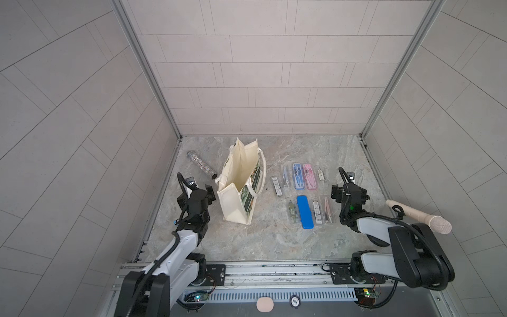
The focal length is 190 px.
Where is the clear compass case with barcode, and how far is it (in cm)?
(317, 206), 89.9 cm
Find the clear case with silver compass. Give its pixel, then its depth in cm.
(286, 174), 101.6 cm
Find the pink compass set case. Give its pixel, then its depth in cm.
(311, 182), 98.7 cm
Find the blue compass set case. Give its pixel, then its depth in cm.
(298, 178), 100.5 cm
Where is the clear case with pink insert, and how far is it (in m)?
(328, 215), 0.878 m
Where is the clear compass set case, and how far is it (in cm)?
(320, 175), 100.6 cm
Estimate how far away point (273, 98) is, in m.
1.044
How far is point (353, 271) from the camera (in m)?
0.682
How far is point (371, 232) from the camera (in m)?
0.592
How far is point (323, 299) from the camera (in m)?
0.693
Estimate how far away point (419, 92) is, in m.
0.814
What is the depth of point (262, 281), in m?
0.723
